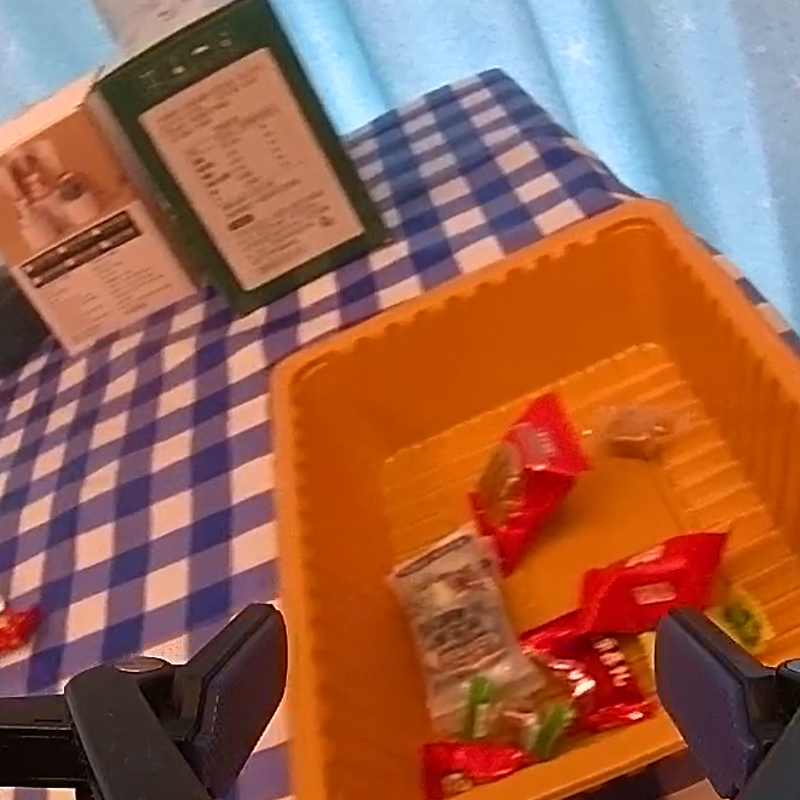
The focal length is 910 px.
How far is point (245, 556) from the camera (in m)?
0.46
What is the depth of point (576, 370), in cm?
46.1
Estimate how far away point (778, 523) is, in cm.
34.6
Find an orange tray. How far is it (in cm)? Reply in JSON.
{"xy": [617, 309], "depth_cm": 45.0}
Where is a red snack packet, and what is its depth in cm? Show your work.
Position in the image: (536, 462)
Edges: (484, 535), (569, 419)
Size in the image = sqrt((569 - 484)^2 + (535 - 419)^2) = 144 px
True size: about 6.1 cm
Distance from the camera = focal length * true size / size in the image = 910 * 6.1 / 144 = 38.5 cm
